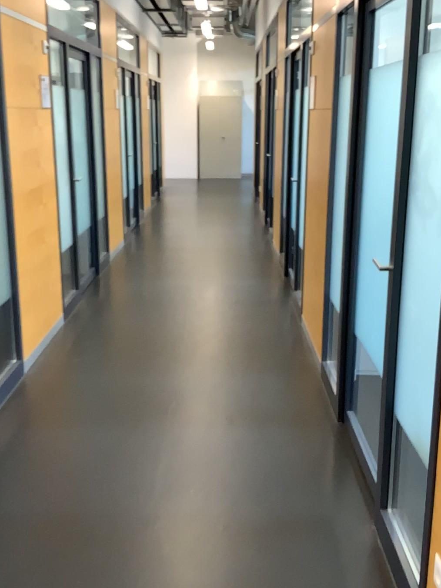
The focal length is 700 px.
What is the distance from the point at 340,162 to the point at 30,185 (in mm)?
1915

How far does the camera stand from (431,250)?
2081 millimetres

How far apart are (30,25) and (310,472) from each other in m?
3.06

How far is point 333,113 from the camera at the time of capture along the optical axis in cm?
385

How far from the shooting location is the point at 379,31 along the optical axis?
4.19 m

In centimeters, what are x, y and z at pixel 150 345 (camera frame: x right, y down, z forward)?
(-47, 35, 474)

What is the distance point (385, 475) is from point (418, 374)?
0.59 m

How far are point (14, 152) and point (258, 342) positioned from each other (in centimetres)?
202

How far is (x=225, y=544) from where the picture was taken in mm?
2602

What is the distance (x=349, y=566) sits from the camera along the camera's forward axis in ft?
8.16

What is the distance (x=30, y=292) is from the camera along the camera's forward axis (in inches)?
172

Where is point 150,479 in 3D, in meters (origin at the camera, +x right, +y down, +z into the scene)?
(-0.30, 0.80, 3.05)

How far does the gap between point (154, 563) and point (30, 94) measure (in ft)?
9.73

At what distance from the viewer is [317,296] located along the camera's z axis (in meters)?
4.30

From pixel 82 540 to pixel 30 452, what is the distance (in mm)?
761

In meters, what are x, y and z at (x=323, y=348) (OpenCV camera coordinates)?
(0.62, 0.32, 4.19)

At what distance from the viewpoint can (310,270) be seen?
4456mm

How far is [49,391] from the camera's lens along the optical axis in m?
3.98
